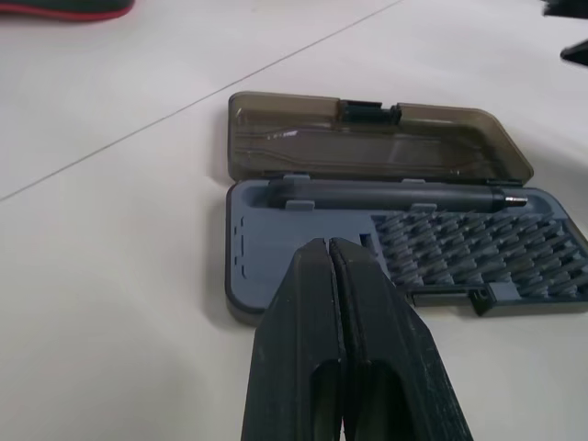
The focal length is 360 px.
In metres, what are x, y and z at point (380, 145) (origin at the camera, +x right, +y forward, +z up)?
(0.061, 0.255, 0.053)

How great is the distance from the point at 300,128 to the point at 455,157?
0.111m

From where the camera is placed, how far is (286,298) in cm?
7.0

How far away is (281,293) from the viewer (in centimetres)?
7.3

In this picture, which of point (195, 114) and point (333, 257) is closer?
point (333, 257)

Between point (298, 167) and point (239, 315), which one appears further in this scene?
point (298, 167)

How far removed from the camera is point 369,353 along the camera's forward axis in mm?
57

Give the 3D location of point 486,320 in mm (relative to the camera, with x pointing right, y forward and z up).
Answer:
(97, 181, -50)

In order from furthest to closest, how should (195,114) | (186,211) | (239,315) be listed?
(195,114)
(186,211)
(239,315)

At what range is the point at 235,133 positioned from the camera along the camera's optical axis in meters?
0.238

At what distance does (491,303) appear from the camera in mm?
176

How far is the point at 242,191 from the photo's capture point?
195mm

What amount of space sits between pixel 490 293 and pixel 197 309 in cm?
14.1

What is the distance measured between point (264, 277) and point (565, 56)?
0.214 m

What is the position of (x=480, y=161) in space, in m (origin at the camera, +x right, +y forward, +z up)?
(0.132, 0.256, 0.043)

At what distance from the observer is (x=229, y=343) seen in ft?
0.512

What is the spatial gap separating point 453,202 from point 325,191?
7.4 centimetres

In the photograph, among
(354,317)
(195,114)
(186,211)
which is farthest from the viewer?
(195,114)

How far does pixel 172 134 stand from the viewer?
0.236 meters

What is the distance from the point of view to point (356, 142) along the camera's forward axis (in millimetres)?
253

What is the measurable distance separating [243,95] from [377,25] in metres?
0.224

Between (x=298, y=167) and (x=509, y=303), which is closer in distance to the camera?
(x=509, y=303)

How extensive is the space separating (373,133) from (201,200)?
0.441ft
